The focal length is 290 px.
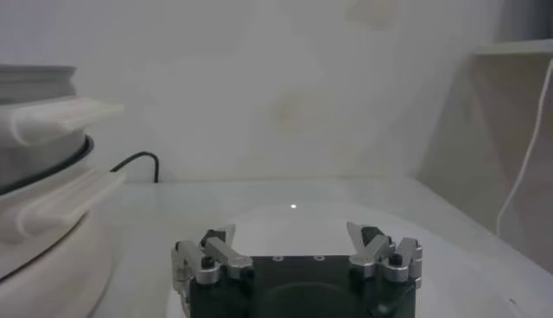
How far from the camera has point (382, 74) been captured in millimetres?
544

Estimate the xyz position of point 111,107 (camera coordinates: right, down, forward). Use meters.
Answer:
(-0.137, -0.046, 0.231)

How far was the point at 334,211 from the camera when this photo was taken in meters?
0.411

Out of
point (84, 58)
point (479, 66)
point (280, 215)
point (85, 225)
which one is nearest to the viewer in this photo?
point (85, 225)

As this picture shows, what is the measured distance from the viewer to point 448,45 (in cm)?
53.9

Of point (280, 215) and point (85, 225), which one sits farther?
point (280, 215)

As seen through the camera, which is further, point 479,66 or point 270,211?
point 479,66

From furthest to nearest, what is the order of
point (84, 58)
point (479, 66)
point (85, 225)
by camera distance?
point (479, 66) > point (84, 58) > point (85, 225)

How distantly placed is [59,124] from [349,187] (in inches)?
18.43

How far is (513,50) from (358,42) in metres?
0.245

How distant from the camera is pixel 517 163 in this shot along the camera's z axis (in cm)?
63.2

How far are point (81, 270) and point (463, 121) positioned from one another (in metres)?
0.683

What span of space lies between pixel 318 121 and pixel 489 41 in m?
0.364

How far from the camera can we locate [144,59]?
493 millimetres

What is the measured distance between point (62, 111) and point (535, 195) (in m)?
0.882

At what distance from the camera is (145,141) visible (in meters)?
0.535

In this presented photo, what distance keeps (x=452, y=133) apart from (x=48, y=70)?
66.4cm

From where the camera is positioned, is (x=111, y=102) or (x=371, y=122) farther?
(x=371, y=122)

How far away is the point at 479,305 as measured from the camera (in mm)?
268

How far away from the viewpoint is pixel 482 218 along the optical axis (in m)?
0.673

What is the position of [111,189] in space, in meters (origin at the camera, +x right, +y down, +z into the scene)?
(-0.138, 0.021, 0.233)

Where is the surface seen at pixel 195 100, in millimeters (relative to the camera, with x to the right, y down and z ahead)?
(-153, -117, 521)

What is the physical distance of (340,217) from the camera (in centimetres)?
40.5
